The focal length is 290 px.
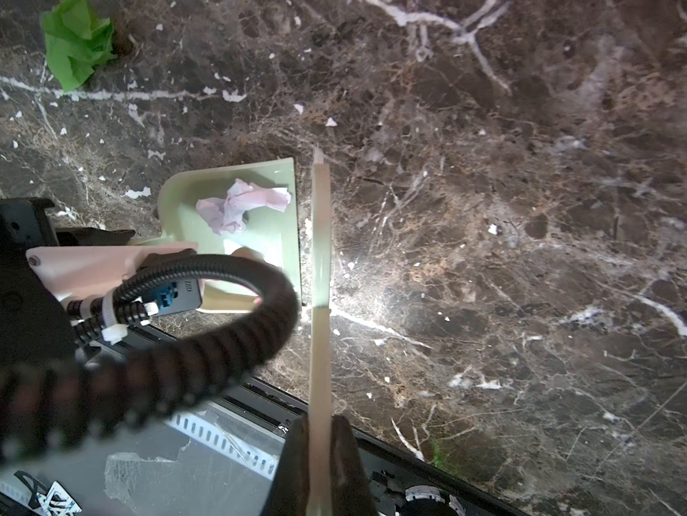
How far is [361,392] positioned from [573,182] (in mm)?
241

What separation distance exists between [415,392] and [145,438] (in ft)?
1.203

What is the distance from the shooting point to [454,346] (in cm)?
27.0

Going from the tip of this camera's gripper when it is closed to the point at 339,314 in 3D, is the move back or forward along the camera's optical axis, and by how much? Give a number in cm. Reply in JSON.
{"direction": "forward", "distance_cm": 18.5}

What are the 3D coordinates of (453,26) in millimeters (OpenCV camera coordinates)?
(72, -145, 209)

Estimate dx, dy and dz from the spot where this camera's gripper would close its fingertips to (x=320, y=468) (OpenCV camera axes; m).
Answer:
(0.004, -0.002, -0.017)

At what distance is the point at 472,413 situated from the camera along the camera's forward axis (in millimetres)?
285

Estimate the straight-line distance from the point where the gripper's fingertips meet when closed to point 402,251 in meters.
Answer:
0.181

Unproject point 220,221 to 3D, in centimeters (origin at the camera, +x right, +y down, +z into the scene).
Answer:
(-11.0, -3.0, 24.9)

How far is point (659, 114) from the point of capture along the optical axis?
208 millimetres

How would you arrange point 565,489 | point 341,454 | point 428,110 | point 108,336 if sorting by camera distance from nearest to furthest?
point 341,454 → point 108,336 → point 428,110 → point 565,489

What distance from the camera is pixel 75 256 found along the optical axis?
15.5 centimetres

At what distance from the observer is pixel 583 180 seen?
0.223 m

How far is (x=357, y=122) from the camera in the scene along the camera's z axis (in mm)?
231

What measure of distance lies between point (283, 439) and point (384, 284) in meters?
0.216

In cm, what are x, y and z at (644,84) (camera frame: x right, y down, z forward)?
(18.7, -10.1, 20.5)

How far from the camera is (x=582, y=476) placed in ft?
0.936

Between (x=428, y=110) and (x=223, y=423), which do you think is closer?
(x=428, y=110)

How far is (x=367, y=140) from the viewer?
0.768ft

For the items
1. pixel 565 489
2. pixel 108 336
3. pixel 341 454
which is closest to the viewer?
pixel 341 454

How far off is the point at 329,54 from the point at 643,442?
39.5 cm

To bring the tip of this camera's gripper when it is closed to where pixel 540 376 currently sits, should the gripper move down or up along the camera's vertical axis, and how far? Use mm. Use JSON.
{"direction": "down", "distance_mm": 43}

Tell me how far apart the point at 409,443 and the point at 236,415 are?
19.8 cm

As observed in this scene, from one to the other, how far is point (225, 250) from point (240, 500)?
32.6 cm

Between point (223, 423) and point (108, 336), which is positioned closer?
point (108, 336)

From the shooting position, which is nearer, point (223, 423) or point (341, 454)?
point (341, 454)

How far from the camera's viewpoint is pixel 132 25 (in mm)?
234
